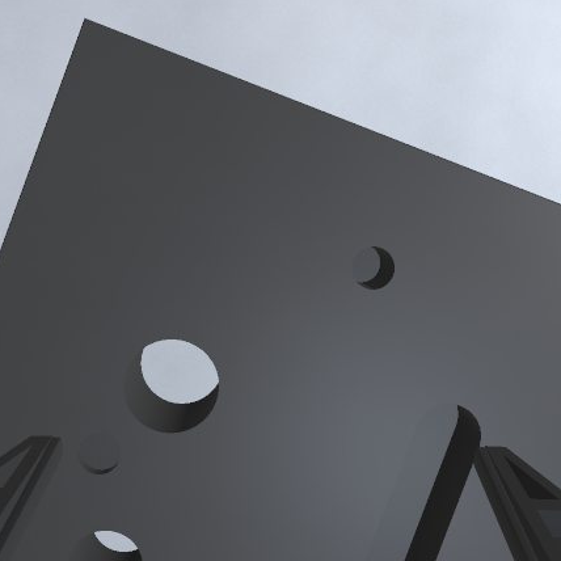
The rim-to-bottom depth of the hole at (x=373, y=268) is 22mm.
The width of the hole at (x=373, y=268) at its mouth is 13mm.
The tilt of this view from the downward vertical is 6 degrees.
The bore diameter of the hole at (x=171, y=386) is 29mm.
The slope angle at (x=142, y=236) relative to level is 0 degrees.
